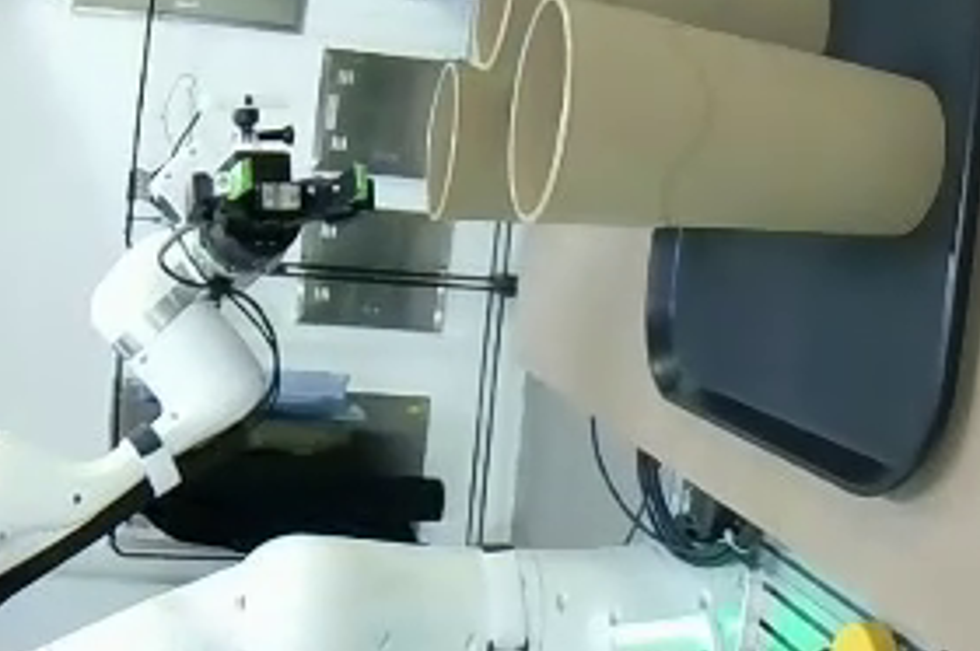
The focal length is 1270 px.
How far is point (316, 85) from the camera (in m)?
4.132
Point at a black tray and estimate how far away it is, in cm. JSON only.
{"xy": [813, 344], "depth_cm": 58.2}
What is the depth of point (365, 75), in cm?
417.5
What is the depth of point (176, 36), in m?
3.980
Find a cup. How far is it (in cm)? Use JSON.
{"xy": [649, 117], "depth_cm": 43.6}
